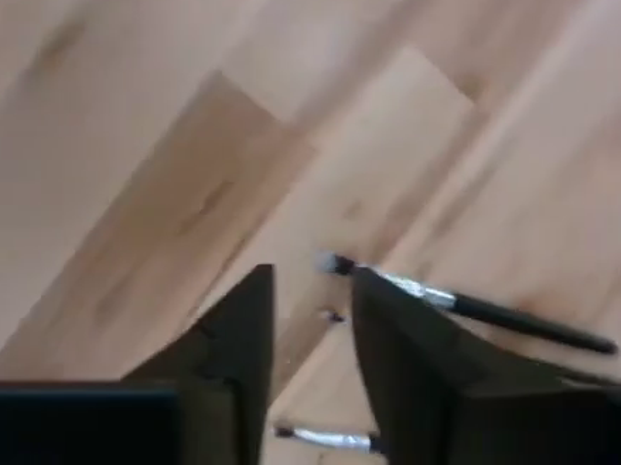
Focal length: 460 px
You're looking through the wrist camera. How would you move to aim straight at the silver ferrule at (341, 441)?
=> Right 1.8 centimetres and down 8.9 centimetres
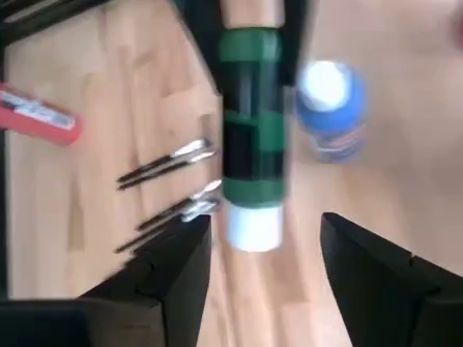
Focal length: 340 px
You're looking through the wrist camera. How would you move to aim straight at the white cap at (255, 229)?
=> Left 0.4 centimetres and down 2.6 centimetres
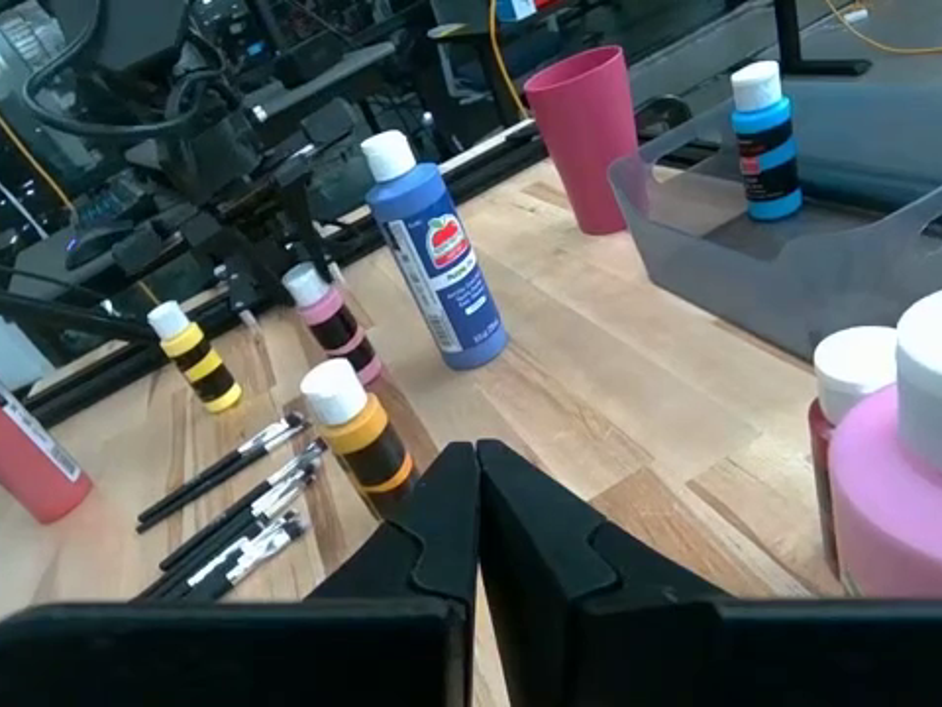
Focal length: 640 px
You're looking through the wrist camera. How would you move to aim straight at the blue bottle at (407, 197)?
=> Left 2.2 centimetres and up 1.0 centimetres
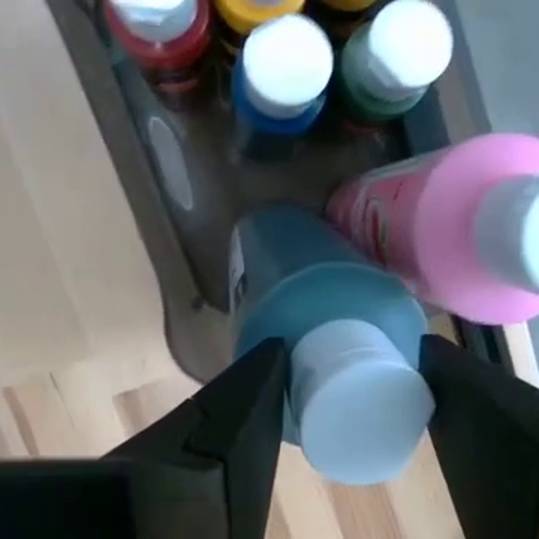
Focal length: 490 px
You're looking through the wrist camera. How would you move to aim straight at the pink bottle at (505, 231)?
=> Right 3.1 centimetres and up 2.7 centimetres
